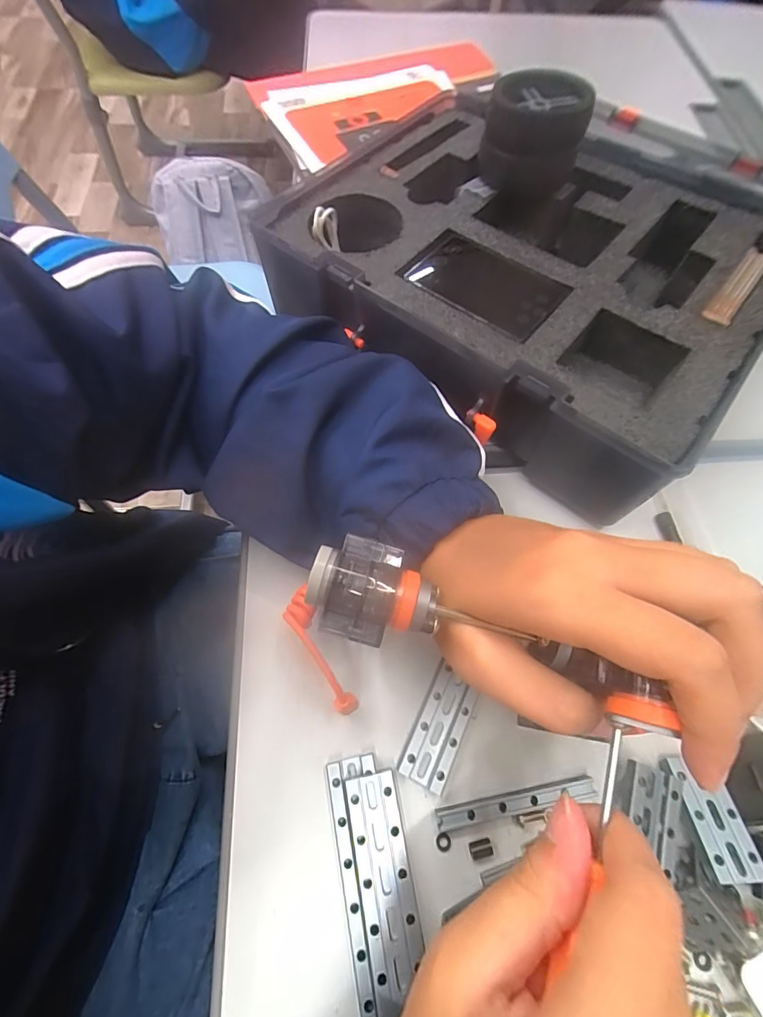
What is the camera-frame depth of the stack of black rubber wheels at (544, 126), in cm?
28.4
